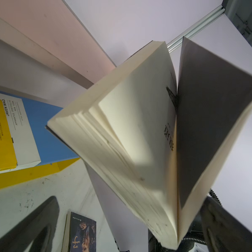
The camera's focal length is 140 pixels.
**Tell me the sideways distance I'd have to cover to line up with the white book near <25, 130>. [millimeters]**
Left 252 mm.

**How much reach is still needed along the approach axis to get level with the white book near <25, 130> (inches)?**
Approximately 9.5 in.

